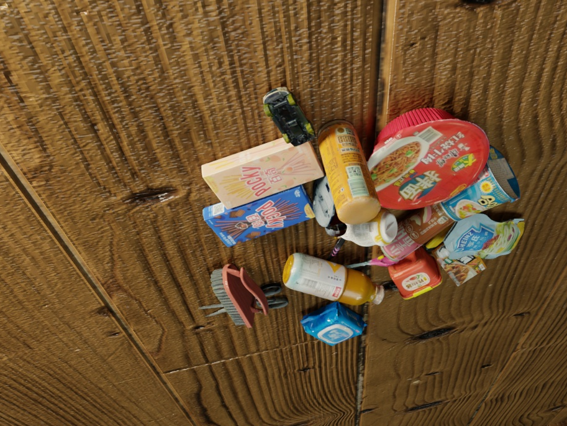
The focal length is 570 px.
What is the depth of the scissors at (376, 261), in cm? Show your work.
Opposite edges: (347, 264), (397, 262)
Actual size across the view ≈ 9.6 cm
Size in pixels = sqrt((397 - 347)^2 + (264 - 262)^2) = 50 px
Depth = focal length * actual size / size in pixels = 570 * 9.6 / 50 = 109.4 cm
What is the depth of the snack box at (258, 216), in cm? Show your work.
Opposite edges: (212, 229), (308, 196)
Actual size across the view ≈ 16.1 cm
Size in pixels = sqrt((308 - 212)^2 + (229 - 196)^2) = 102 px
Depth = focal length * actual size / size in pixels = 570 * 16.1 / 102 = 90.0 cm
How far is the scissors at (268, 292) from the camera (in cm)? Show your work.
Opposite edges: (199, 308), (287, 297)
Actual size across the view ≈ 17.7 cm
Size in pixels = sqrt((287 - 199)^2 + (308 - 297)^2) = 89 px
Depth = focal length * actual size / size in pixels = 570 * 17.7 / 89 = 113.4 cm
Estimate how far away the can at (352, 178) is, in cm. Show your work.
Opposite edges: (330, 121), (362, 223)
Actual size across the view ≈ 14.5 cm
Size in pixels = sqrt((362 - 330)^2 + (223 - 121)^2) = 107 px
Depth = focal length * actual size / size in pixels = 570 * 14.5 / 107 = 77.2 cm
